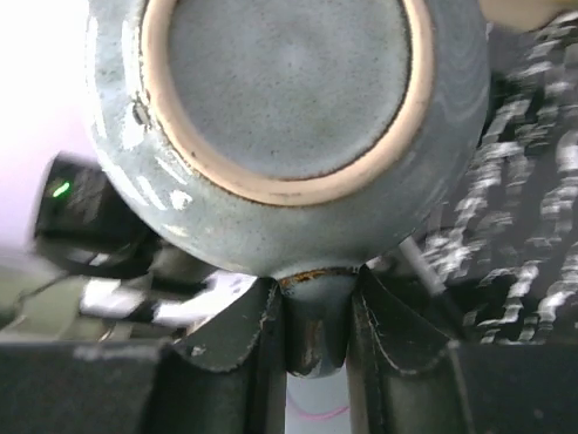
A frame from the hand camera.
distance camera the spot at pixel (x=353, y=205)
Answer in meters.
~0.088 meters
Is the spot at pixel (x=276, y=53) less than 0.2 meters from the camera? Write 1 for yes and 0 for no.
1
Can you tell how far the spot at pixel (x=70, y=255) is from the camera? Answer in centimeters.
~28.7 centimeters
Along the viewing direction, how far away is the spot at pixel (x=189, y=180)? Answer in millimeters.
~87 millimeters
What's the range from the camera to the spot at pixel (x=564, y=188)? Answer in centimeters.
~34.4 centimeters
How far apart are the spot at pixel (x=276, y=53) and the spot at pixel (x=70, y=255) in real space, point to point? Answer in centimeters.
~24.8 centimeters
